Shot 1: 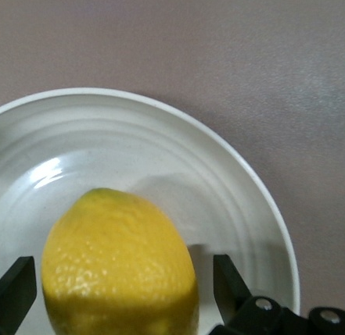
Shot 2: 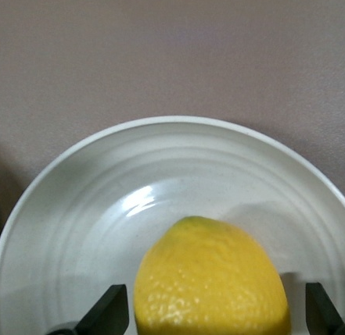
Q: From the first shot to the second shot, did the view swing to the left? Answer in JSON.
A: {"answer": "yes"}
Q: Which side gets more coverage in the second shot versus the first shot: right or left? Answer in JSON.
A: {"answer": "left"}
